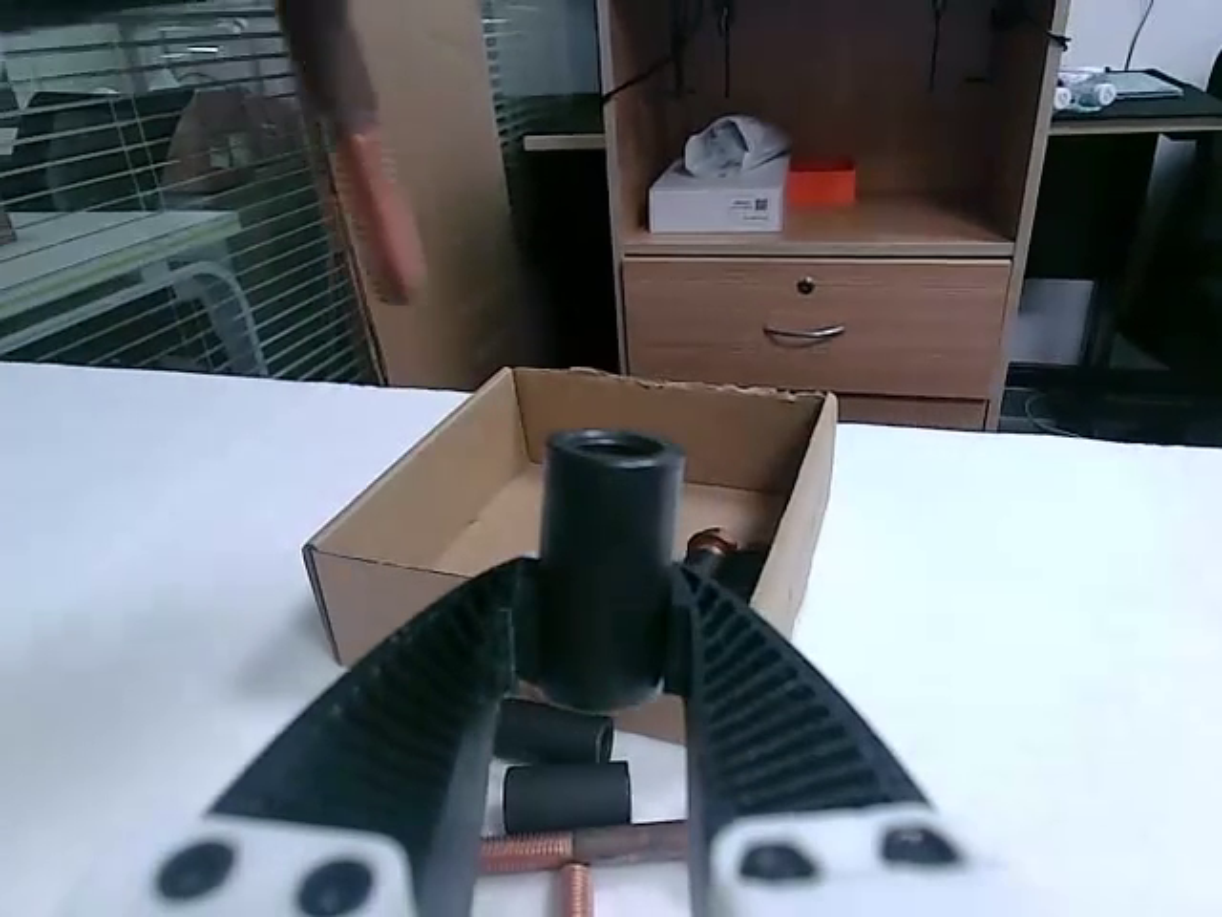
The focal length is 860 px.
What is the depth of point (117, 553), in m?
0.379
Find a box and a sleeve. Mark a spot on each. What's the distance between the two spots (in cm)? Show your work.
Box: at (411, 526), depth ≈ 33.8 cm
Sleeve: at (611, 545), depth ≈ 11.6 cm
Gap in the image plane ≈ 8.4 cm
Depth gap = 33.8 - 11.6 = 22.2 cm
Straight-line distance = √(gap in the image plane² + depth gap²) = √(8.4² + 22.2²) = 23.7 cm
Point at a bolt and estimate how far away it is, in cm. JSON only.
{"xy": [575, 853], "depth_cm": 22.7}
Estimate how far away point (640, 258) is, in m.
1.167
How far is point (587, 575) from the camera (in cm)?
11.6
